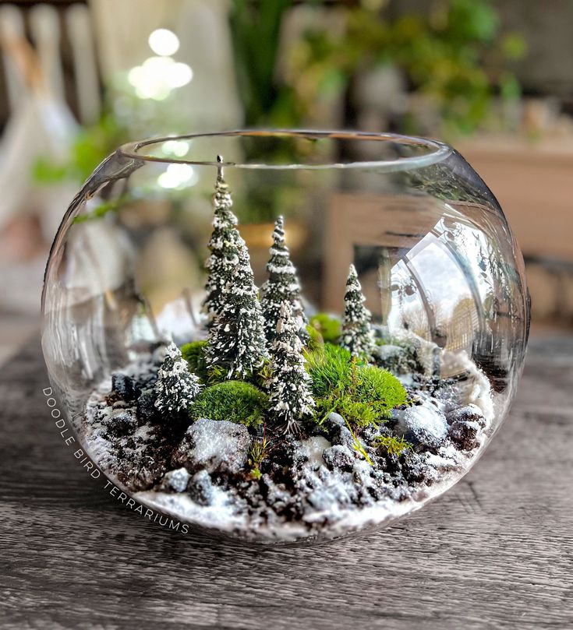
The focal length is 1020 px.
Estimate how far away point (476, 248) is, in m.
0.422
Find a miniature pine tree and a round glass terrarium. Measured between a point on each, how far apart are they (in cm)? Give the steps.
Miniature pine tree: at (221, 248), depth ≈ 42.3 cm
Round glass terrarium: at (284, 325), depth ≈ 40.1 cm
Offset across the image ≈ 4.1 cm
Depth offset = 42.3 - 40.1 = 2.2 cm
Distance = √(offset across the image² + depth offset²) = √(4.1² + 2.2²) = 4.7 cm
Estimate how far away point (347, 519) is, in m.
0.382
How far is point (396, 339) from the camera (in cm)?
43.8
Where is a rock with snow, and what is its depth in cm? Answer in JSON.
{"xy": [213, 447], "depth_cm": 39.2}
